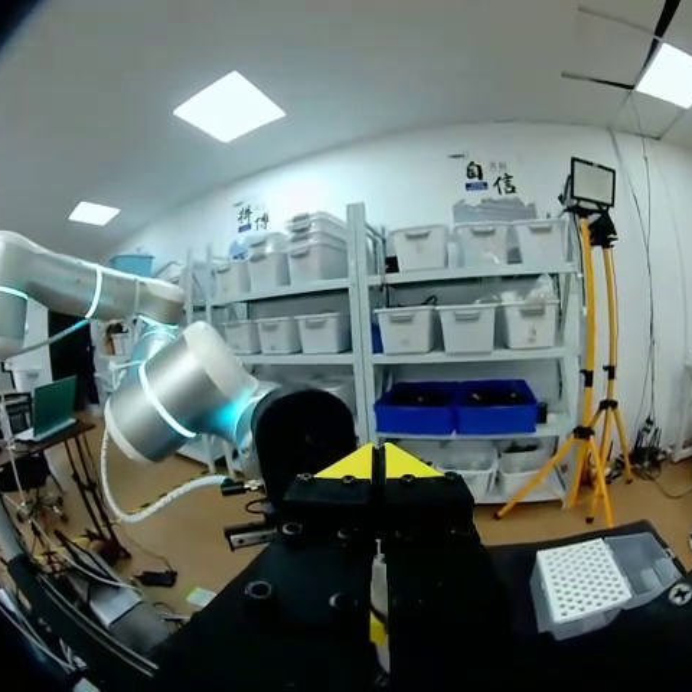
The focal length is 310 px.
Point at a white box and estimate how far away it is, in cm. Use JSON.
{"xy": [325, 332], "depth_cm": 172.7}
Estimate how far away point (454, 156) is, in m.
1.915
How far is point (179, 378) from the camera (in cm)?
25.1
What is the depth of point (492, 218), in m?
1.864
